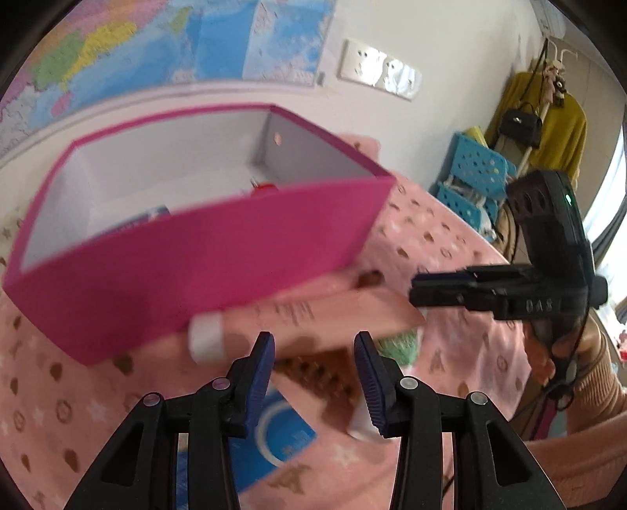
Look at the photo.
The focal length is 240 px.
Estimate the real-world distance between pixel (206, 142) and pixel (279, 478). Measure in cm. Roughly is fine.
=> about 37 centimeters
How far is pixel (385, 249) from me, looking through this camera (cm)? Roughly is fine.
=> about 28 centimeters
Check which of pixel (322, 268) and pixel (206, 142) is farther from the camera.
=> pixel (206, 142)
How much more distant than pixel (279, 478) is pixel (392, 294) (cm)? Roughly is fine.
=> about 8 centimeters
